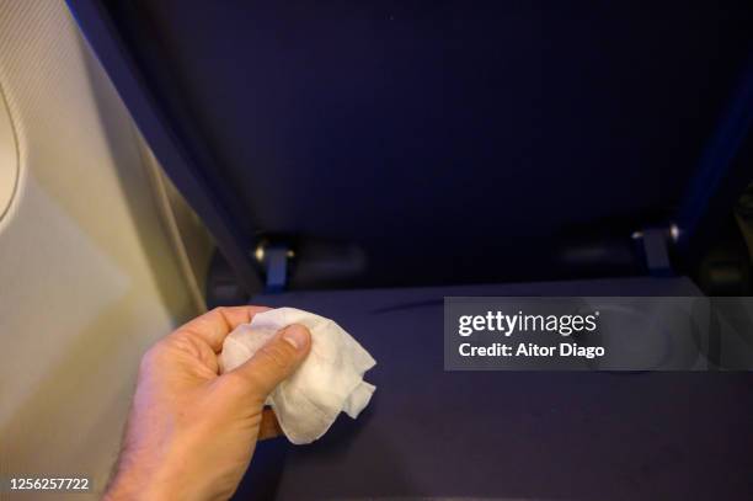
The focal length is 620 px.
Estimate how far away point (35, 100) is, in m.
0.522
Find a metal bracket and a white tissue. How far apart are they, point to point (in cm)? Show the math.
Metal bracket: pixel (657, 249), depth ≈ 61.5 cm
White tissue: pixel (314, 374), depth ≈ 43.9 cm
Offset in the image plane ≈ 33.4 cm
Depth offset = 61.5 − 43.9 = 17.6 cm
Straight-line distance = √(offset in the image plane² + depth offset²) = √(33.4² + 17.6²) = 37.8 cm
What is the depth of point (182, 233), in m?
0.760
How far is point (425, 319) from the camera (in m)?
0.605
